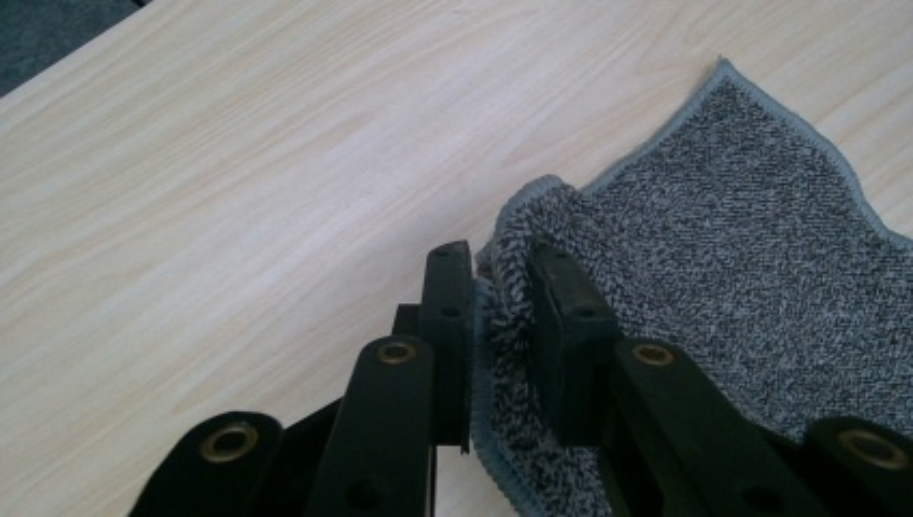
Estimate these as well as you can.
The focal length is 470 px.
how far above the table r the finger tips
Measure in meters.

0.085

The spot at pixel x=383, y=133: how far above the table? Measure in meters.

0.000

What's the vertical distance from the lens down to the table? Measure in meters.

0.199

